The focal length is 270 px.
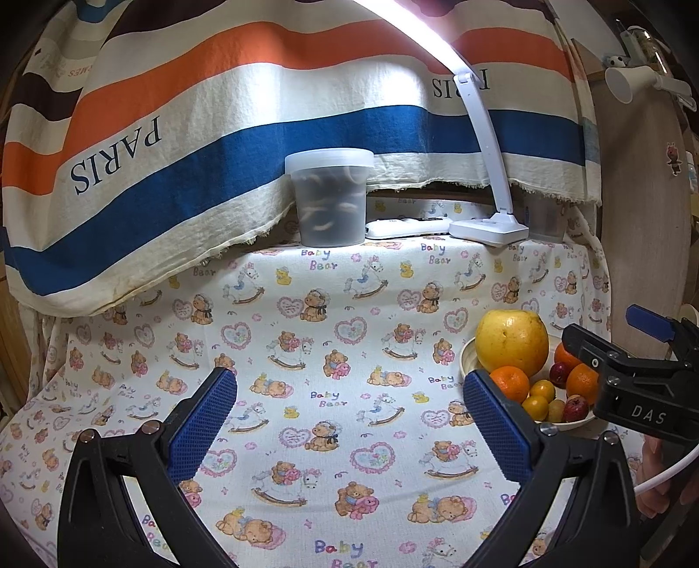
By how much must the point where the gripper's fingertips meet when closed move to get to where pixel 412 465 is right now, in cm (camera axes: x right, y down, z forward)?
(5.2, 10.3, 4.6)

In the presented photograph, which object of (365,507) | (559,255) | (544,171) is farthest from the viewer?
(559,255)

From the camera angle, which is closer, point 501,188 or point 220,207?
point 220,207

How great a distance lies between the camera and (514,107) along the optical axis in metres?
0.24

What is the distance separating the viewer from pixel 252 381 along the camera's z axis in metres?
0.28

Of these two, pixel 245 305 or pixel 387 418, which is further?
pixel 245 305

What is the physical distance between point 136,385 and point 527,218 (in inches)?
24.68

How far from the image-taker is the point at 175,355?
275mm

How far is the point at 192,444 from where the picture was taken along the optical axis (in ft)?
0.22

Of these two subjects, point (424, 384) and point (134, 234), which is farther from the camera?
point (424, 384)

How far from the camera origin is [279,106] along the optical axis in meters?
0.25

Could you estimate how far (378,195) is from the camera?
38.9cm

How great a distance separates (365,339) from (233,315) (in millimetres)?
153

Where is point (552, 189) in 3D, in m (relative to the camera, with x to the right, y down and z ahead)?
(0.280, -0.140, 0.268)

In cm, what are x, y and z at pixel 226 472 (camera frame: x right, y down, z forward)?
(-9.9, 14.7, 16.5)

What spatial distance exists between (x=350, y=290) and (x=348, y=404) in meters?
0.12

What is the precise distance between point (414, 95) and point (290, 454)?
41.4 centimetres

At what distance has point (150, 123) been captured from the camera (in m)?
0.18

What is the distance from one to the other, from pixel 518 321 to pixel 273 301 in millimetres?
259

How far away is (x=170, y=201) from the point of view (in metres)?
0.21

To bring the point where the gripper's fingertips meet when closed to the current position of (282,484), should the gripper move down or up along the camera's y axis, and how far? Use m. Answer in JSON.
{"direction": "down", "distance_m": 0.112}

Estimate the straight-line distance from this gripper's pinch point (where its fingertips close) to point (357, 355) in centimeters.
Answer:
17.8

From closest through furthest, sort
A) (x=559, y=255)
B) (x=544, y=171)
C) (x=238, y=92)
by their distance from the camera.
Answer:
(x=238, y=92) → (x=544, y=171) → (x=559, y=255)

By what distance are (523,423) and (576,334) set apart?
10.8cm

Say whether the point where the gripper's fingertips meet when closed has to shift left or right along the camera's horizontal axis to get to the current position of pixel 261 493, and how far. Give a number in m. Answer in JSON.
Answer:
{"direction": "left", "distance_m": 0.065}

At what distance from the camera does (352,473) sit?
6.83 inches

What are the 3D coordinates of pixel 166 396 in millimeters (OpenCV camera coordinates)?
(-215, 125, 247)
